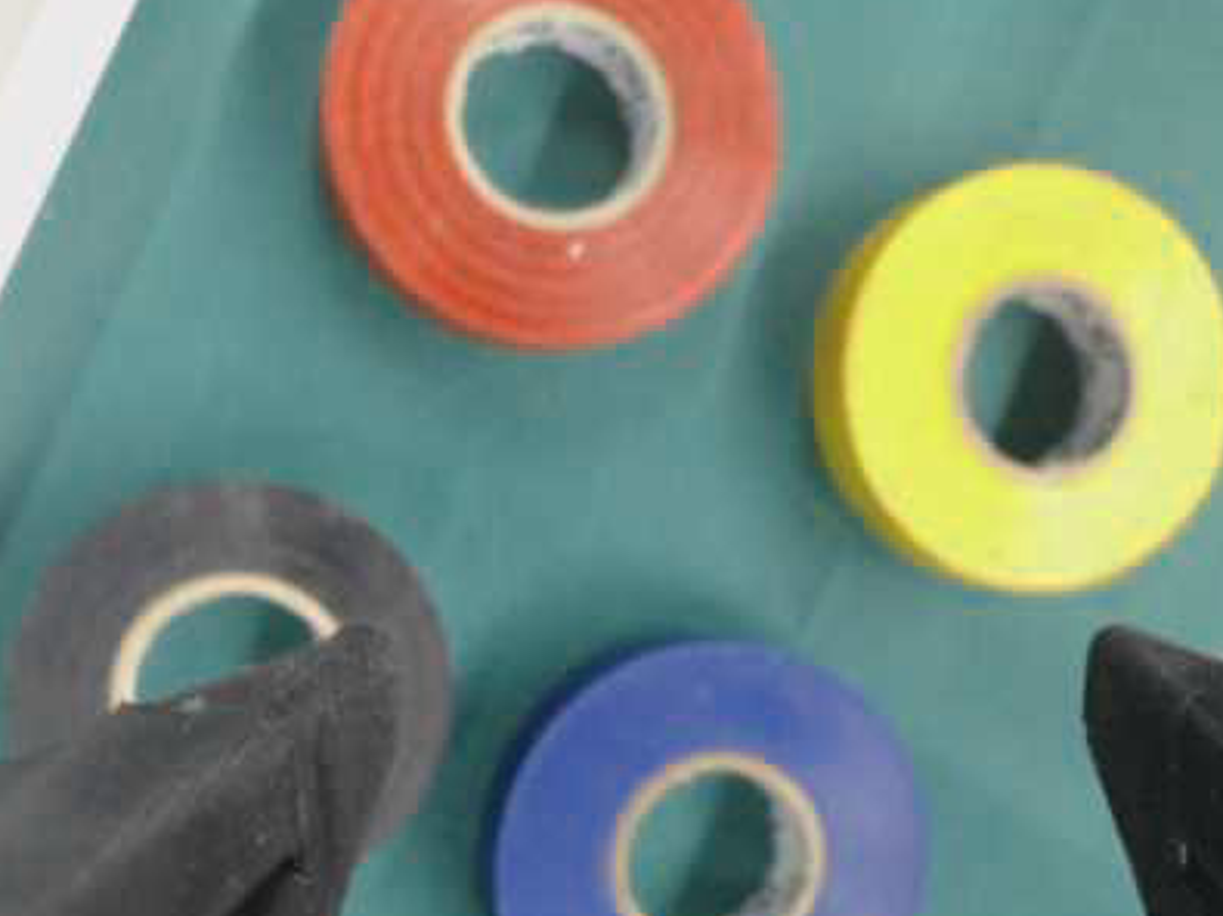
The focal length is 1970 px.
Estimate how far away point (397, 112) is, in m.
0.310
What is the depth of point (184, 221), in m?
0.319
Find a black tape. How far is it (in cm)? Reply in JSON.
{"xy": [178, 536], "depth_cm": 30.4}
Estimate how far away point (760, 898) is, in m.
0.350
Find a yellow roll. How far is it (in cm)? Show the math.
Position in the image: (1051, 236)
Edges: (1024, 165), (1024, 592)
Span in pixels = 592 - 165 = 427 px
Real span ≈ 7.4 cm
Depth = focal length × real span / span in pixels = 1970 × 7.4 / 427 = 34.1 cm
